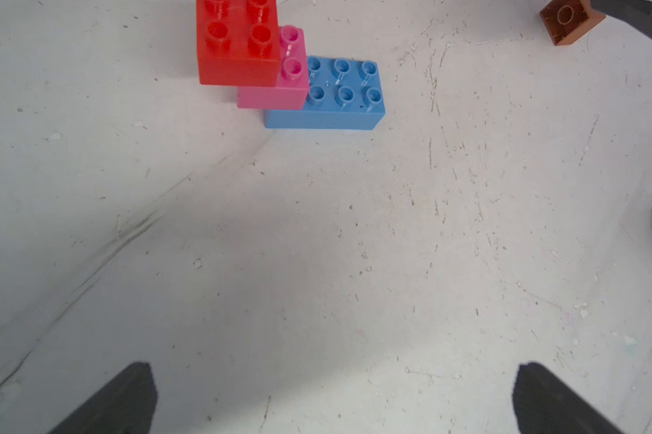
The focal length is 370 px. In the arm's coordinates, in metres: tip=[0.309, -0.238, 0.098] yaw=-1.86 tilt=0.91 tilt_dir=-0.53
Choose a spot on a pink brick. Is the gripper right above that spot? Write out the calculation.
Pink brick: at (284, 97)
Spot straight below the gripper: (287, 367)
Error right in the picture: about -0.015 m
Error up in the picture: about 0.108 m
Picture right, in the arm's axes = (cos(yaw), sin(yaw)) = (cos(-1.86), sin(-1.86)) = (-0.285, -0.958)
Picture up, in the arm's axes = (-sin(yaw), cos(yaw)) = (0.958, -0.285)
Move = error right * picture right + error up * picture up = -0.015 * (-0.285, -0.958) + 0.108 * (0.958, -0.285) = (0.108, -0.016) m
Target = tip + move = (0.309, -0.238) + (0.108, -0.016) = (0.417, -0.254) m
Length of the move = sqrt(0.108^2 + (-0.016)^2) = 0.109 m
Lined up (within 0.02 m)? 0.109 >= 0.02, so no
